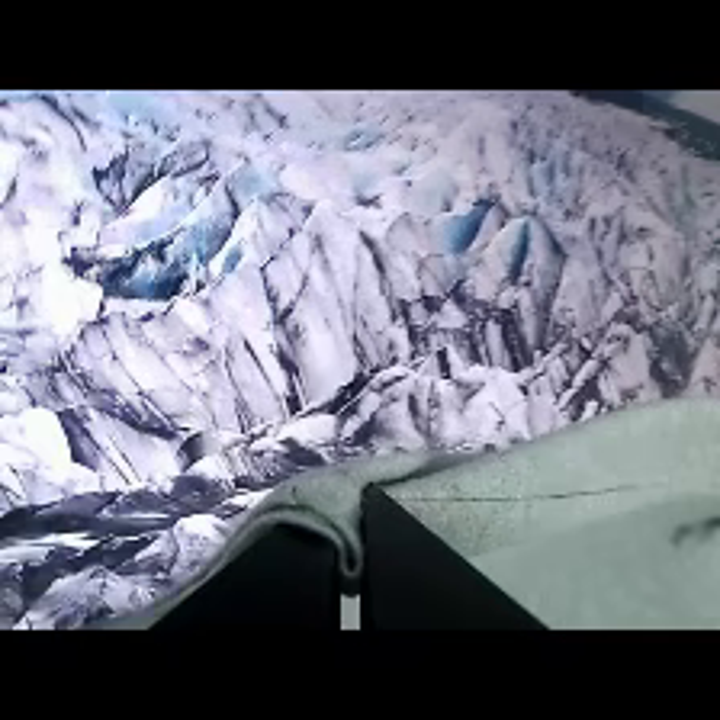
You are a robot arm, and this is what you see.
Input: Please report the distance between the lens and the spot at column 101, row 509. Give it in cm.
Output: 37.0
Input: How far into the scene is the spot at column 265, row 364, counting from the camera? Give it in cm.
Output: 43.2
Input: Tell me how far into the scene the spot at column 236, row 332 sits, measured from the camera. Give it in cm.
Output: 42.5
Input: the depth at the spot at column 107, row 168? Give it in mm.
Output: 404
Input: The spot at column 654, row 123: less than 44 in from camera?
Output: yes
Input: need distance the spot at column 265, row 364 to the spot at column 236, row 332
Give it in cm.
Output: 2.4
